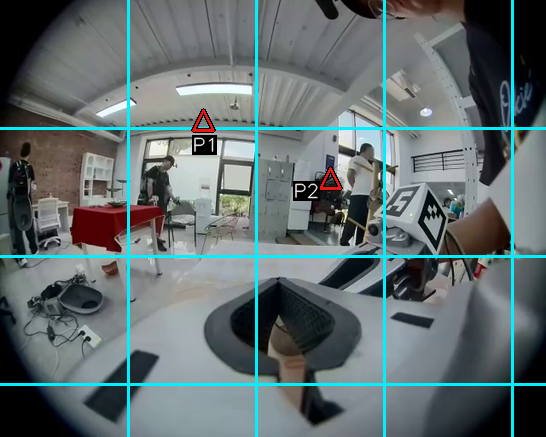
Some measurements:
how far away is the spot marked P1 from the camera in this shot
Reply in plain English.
Looks like 2.66 meters.
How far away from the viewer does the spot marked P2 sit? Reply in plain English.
Looks like 2.96 meters.
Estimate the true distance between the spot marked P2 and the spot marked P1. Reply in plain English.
The distance is about 3.60 meters.
